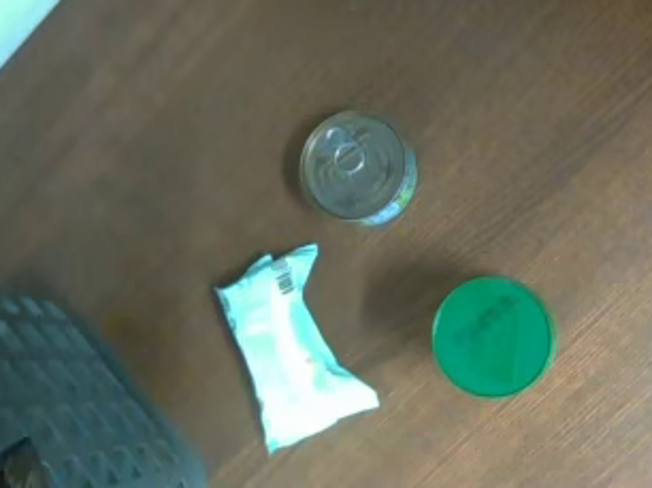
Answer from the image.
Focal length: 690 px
<question>Please work out how wide the green-lidded jar @ (495, 333) is. Answer in cm. Answer in JSON.</question>
<answer>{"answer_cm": 6.7}</answer>
<question>Check which of the green-lidded jar @ (495, 333) and the pale mint packet @ (310, 393) is farther from the camera. Answer in JSON.</question>
<answer>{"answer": "pale mint packet"}</answer>
<question>Based on this photo, what's the distance between the pale mint packet @ (310, 393) and the green-lidded jar @ (495, 333) (cm)? Answer in JSON.</question>
<answer>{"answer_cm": 14.4}</answer>
